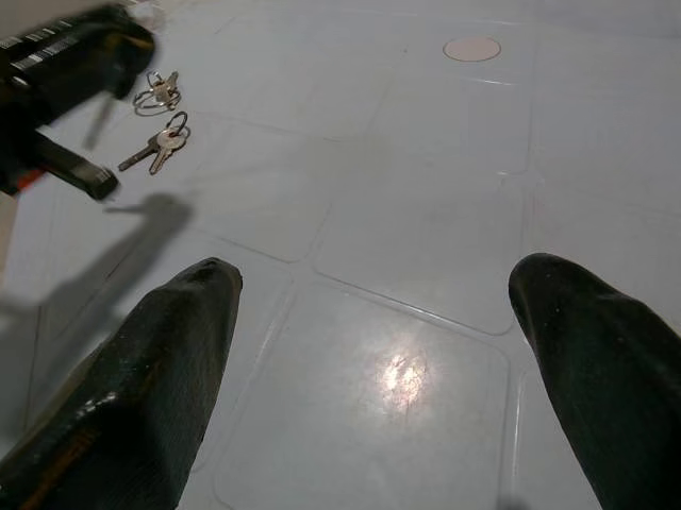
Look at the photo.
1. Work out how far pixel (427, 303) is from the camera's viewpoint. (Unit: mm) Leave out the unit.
212
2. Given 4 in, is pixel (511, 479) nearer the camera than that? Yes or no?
No
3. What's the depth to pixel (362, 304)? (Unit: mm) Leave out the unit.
216
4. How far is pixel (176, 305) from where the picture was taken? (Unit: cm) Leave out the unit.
7
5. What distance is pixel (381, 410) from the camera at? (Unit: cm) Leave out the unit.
18
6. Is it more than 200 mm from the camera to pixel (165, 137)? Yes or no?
Yes
